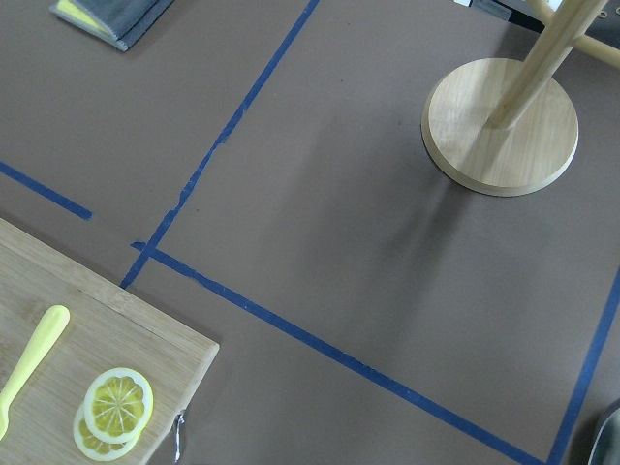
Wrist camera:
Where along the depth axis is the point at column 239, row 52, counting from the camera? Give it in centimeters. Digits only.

49.6

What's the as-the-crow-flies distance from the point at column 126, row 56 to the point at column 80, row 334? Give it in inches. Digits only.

12.1

